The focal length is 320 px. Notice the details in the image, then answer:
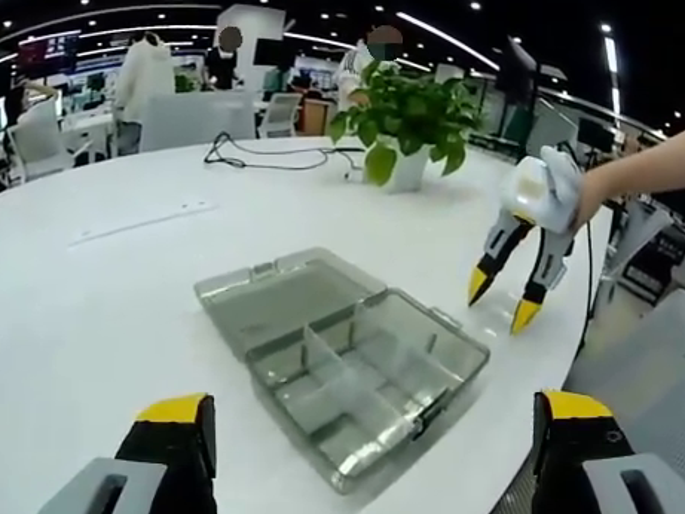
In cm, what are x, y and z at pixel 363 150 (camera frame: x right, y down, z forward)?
(7.2, -39.1, 110.8)

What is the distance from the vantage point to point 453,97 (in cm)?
61.3

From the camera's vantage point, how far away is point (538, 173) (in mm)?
239

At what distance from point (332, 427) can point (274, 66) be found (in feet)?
13.239

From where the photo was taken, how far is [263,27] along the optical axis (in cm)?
431.9

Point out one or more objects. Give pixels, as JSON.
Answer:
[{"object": "box", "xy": [355, 372]}]

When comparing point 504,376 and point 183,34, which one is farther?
point 183,34

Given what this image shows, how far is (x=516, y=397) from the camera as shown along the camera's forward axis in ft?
0.794

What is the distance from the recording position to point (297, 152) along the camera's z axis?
3.258ft

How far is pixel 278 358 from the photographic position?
233mm

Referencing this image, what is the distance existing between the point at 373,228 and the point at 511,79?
71.93 inches

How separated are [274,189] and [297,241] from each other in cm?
24.0

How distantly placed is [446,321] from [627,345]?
20.3 cm

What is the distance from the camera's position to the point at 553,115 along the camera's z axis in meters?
4.061

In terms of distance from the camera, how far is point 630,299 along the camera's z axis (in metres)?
1.808

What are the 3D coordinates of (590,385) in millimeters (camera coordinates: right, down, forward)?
(247, 131, 223)

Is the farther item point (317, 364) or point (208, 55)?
point (208, 55)

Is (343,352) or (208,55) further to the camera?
(208,55)
